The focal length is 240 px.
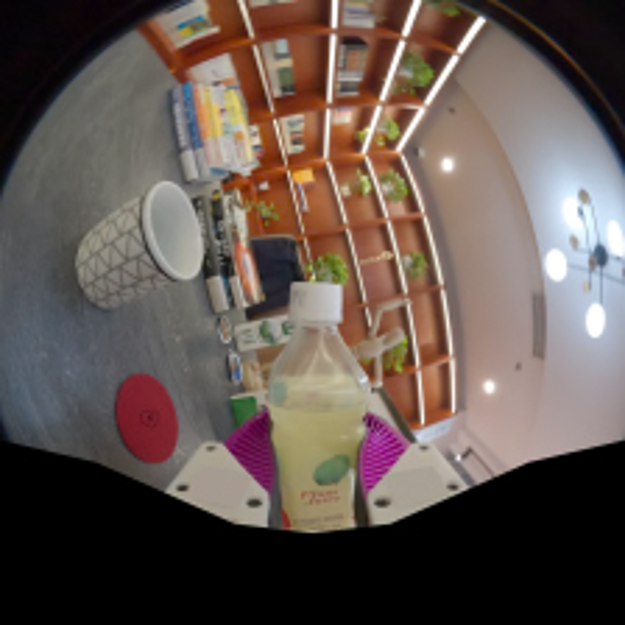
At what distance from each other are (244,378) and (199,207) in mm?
320

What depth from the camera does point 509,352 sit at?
65.57 inches

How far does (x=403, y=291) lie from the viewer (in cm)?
237.3

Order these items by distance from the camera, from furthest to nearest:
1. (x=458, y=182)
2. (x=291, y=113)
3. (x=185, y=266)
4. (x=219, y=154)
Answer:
(x=458, y=182) → (x=291, y=113) → (x=219, y=154) → (x=185, y=266)

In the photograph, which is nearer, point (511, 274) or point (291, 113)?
point (291, 113)

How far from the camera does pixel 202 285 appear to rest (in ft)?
1.18

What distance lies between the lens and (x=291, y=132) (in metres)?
1.72

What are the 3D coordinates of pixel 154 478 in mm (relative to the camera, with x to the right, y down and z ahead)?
(-141, 148, 137)

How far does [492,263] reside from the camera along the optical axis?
1685mm

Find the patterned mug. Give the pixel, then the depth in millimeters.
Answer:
(138,244), 111 millimeters

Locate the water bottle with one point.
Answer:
(319, 414)

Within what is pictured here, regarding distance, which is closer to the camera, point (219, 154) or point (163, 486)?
point (163, 486)

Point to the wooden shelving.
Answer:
(336, 126)

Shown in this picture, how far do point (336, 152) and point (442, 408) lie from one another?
328.8 cm

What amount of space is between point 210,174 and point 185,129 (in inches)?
4.39

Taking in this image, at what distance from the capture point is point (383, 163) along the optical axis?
227.7 cm

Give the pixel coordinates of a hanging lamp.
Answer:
[590,266]

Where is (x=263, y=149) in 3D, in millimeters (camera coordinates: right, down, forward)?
(-490, -1576, 1954)

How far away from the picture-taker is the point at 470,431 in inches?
94.78

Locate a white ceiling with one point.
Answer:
[531, 168]

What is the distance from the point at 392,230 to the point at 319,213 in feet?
2.48

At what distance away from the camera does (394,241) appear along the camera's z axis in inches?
90.31

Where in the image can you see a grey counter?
[99, 168]
